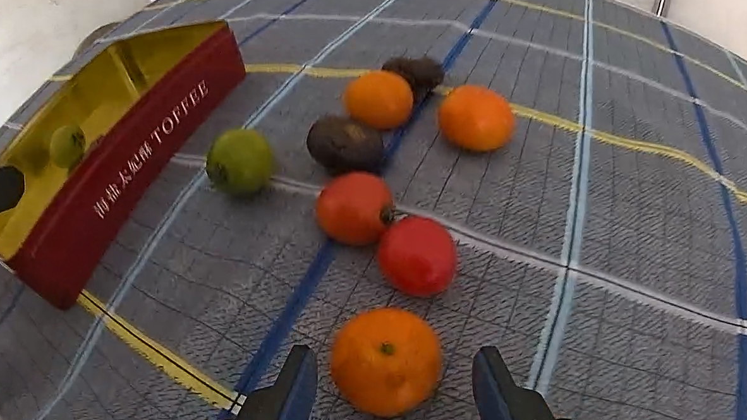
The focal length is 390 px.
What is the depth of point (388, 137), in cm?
21.4
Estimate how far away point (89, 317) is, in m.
0.162
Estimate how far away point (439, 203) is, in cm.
18.4
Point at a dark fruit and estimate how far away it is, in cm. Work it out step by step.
Position in the image: (341, 144)
Edge pixels: (306, 144), (383, 144)
Size in pixels = 383 - 306 = 77 px
Physical size ≈ 3.8 cm
Distance from the camera = focal length × physical size / size in pixels = 390 × 3.8 / 77 = 19.2 cm
